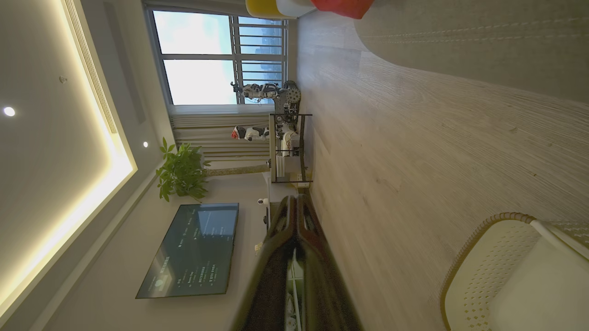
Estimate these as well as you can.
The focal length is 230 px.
Pixel (x=58, y=231) has a depth from the camera of 2.36 m.
Along the camera's viewing axis, the potted plant seen at (x=181, y=170) is 3.42 m out.
As far as I can tell, pixel (x=546, y=277) is 0.35 m from the camera.
The camera's distance to pixel (x=387, y=214) comes out to 0.98 m.
Looking through the camera, pixel (x=120, y=59) is about 3.17 m away.
In this image, the depth of pixel (x=384, y=188) is roughly 0.99 m.
Out of pixel (x=538, y=229) and pixel (x=245, y=122), the one further from the camera is pixel (x=245, y=122).
